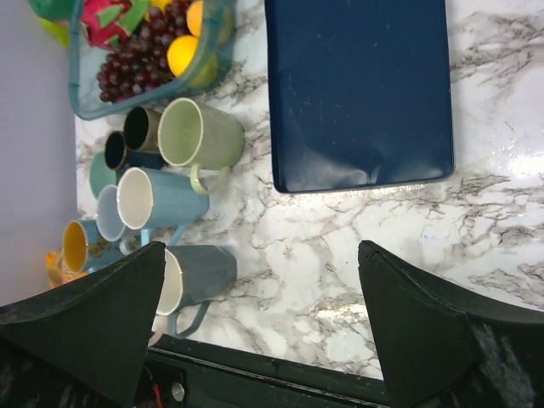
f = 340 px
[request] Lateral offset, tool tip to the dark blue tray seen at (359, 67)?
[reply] 107 mm right
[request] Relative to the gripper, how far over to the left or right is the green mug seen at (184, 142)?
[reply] 119 mm left
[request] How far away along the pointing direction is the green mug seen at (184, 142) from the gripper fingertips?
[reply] 292 mm
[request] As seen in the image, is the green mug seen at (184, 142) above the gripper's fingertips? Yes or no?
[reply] yes
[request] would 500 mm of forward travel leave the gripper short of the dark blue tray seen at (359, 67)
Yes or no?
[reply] no
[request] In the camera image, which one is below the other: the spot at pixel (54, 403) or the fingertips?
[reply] the spot at pixel (54, 403)
